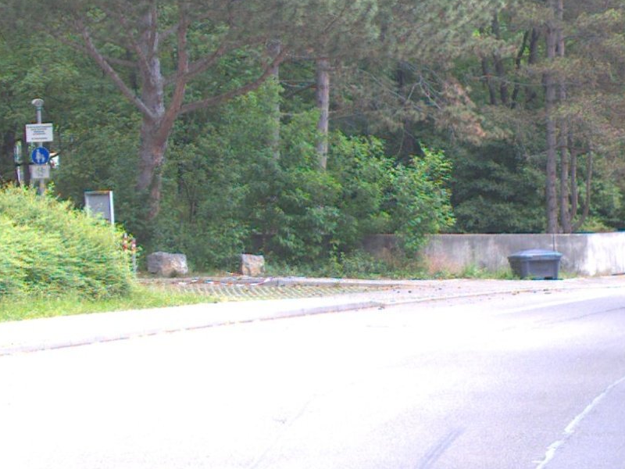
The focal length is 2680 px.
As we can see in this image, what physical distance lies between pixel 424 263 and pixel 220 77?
8.39 m

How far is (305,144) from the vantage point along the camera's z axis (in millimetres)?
61967

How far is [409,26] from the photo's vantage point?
181 feet

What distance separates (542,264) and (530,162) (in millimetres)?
14431

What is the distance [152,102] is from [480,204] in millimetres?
13692

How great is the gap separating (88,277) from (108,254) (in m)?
1.12

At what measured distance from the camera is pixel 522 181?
75.4m

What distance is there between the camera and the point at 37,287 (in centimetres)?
4016

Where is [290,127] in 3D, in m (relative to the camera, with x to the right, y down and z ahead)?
(-0.50, -2.41, 61.07)

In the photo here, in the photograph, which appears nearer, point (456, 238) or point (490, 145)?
point (456, 238)

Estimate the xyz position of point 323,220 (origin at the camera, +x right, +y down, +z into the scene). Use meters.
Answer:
(0.25, -0.31, 61.31)

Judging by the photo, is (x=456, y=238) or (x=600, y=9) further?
(x=600, y=9)

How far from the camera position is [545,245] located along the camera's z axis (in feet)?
208

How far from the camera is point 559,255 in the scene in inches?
2445

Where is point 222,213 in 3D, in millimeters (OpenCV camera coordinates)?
(-2221, -525, 65682)

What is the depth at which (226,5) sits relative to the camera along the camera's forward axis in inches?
2443

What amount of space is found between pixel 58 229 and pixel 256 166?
1723 centimetres

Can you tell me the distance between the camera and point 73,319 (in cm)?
3709

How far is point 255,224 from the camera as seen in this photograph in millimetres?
59808

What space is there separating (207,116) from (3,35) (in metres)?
12.5
